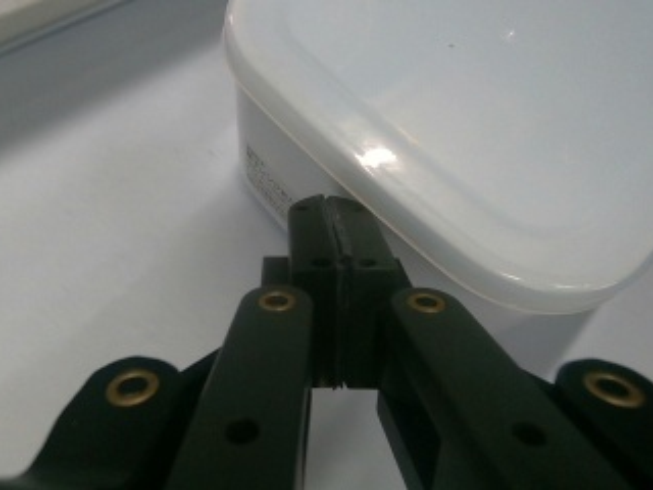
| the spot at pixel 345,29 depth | 103 millimeters |
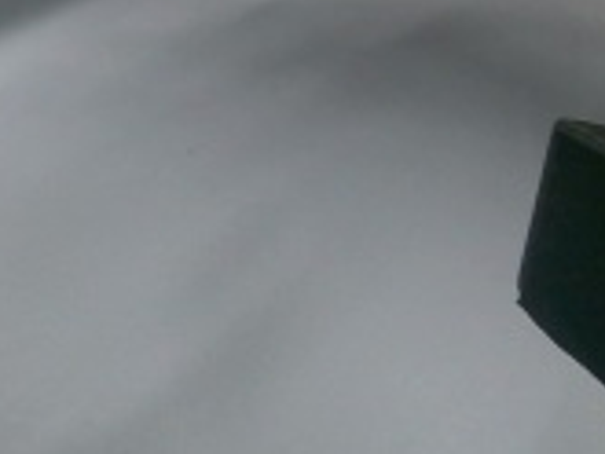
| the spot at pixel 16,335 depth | 159 millimeters |
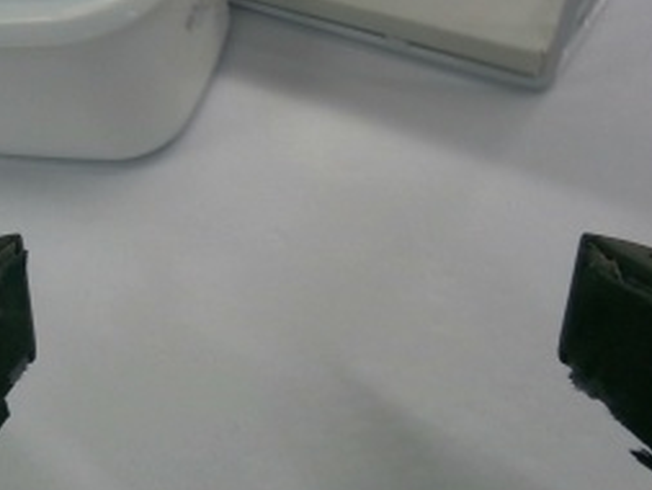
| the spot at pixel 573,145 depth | 198 millimeters |
